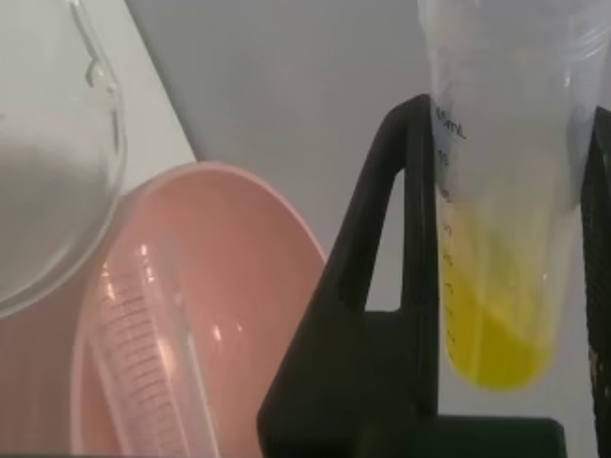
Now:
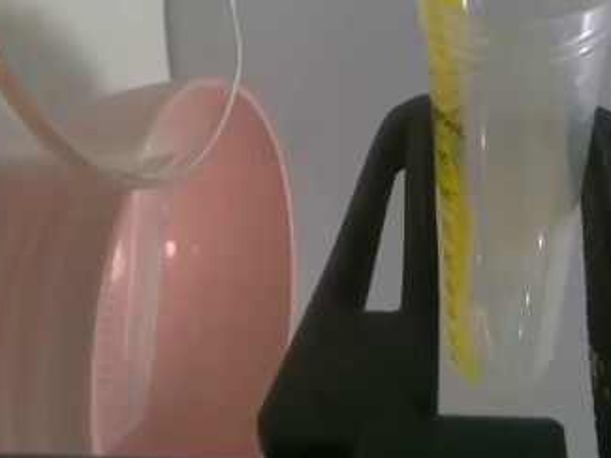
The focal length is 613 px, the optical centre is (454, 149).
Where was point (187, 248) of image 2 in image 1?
[231, 328]
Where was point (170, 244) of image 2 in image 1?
[215, 329]
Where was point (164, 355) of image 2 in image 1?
[235, 435]
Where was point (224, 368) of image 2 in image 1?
hidden
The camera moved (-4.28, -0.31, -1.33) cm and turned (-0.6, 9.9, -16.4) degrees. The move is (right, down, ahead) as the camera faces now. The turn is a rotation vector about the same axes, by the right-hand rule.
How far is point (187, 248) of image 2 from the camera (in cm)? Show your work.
Same point in image 1: (231, 328)
Lens distortion: small
Corrected for the turn = (231, 328) rotated by (0.6, -9.9, 16.4) degrees = (58, 245)
Parallax in x = 58 - 187 = -129 px
Pixels from centre = 58 - 454 = -396 px
Depth = (focal length * move right - pixels from centre * move ahead) / parallax = (613 * (-4.28) - (-396) * (-1.33)) / (-129) = (-2623.64 - 526.68) / (-129) = -3150.32 / (-129) = 24.4 cm
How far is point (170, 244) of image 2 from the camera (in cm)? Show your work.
Same point in image 1: (215, 329)
Lens distortion: small
Corrected for the turn = (215, 329) rotated by (0.6, -9.9, 16.4) degrees = (39, 241)
Parallax in x = 39 - 170 = -131 px
Pixels from centre = 39 - 454 = -415 px
Depth = (focal length * move right - pixels from centre * move ahead) / parallax = (613 * (-4.28) - (-415) * (-1.33)) / (-131) = (-2623.64 - 551.95) / (-131) = -3175.59 / (-131) = 24.2 cm
